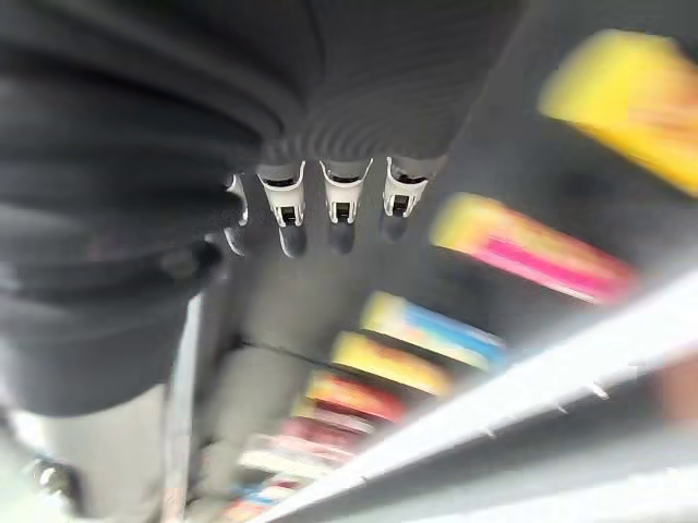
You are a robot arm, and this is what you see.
[INFO] the spot at (676,305) depth: 348 millimetres.
[INFO] camera range to the spot at (387,32): 49 millimetres.
[INFO] nearest pick (the spot at (112,75), the spot at (137,378)): The spot at (112,75).
[INFO] camera depth of the spot at (292,118): 65 millimetres.
[INFO] the spot at (264,58) observed depth: 51 millimetres.
[INFO] the spot at (445,27) observed depth: 49 millimetres.
